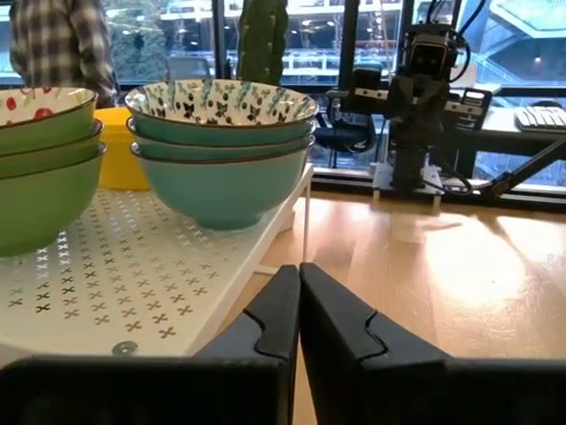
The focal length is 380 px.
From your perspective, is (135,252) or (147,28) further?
(147,28)

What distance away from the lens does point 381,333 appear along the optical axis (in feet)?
0.218

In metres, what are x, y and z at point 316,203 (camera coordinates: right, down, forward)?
(0.062, -0.017, 0.723)

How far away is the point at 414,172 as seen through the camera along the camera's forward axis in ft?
2.371

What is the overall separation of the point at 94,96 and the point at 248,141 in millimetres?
109

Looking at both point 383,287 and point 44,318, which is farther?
point 383,287

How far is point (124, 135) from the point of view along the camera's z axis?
29.8 cm

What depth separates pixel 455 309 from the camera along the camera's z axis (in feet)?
1.331

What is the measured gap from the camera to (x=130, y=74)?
3.624m

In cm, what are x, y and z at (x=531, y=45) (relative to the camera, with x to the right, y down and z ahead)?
(194.6, -131.1, 308.5)

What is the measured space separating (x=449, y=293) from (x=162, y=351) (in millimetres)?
376

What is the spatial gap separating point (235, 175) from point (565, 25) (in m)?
3.799

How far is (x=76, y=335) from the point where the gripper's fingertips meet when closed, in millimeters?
104

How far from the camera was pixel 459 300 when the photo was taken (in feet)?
1.389

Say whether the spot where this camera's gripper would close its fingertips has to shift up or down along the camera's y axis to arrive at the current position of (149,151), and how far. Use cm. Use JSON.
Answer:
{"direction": "up", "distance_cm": 5.4}

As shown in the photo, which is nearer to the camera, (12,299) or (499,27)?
(12,299)

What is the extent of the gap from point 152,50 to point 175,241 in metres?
3.789

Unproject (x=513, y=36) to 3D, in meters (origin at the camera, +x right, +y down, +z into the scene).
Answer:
(1.820, -1.395, 3.101)

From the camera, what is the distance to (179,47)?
3437 millimetres

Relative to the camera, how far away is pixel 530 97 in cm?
318.5

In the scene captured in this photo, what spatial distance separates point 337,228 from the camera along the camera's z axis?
0.612 metres

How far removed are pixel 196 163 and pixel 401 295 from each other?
31.4cm

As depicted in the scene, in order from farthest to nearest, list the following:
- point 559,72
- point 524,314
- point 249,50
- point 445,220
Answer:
1. point 559,72
2. point 445,220
3. point 249,50
4. point 524,314

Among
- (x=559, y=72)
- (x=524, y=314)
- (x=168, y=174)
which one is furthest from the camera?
(x=559, y=72)

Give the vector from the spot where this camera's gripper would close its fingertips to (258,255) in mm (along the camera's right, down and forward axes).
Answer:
(-19, 5, 116)

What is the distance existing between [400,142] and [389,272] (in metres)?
0.316

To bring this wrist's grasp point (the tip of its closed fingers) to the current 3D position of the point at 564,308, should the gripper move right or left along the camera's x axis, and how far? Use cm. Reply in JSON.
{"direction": "right", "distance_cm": 29.1}
